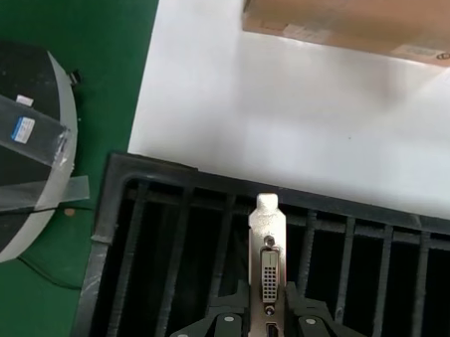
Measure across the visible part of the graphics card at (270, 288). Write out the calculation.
Real span ~ 1.3 cm
Edges: (249, 288), (284, 288)
Span in pixels = 284 - 249 = 35 px
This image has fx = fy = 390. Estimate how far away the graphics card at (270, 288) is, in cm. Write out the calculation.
Distance from the camera = focal length * real span / span in pixels = 390 * 1.3 / 35 = 14.5 cm
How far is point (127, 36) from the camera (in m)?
1.211
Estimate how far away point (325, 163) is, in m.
0.512
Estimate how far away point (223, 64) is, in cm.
51.2
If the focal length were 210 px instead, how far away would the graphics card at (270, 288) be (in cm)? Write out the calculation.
Distance from the camera = focal length * real span / span in pixels = 210 * 1.3 / 35 = 7.8 cm
